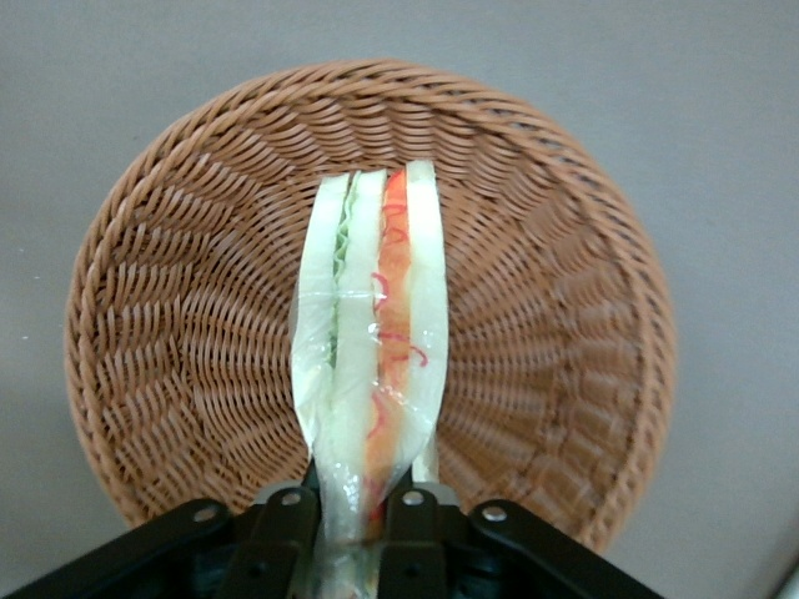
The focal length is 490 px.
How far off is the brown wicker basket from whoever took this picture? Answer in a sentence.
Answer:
The camera is separated from the brown wicker basket by 10.7 in.
